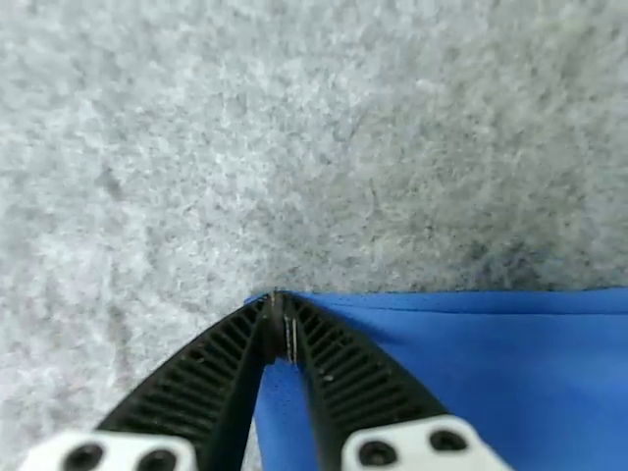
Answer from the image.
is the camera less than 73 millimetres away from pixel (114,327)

no

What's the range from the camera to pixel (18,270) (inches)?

4.7 inches

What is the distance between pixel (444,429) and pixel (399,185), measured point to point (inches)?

2.4 inches

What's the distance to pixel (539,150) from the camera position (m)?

0.114 metres

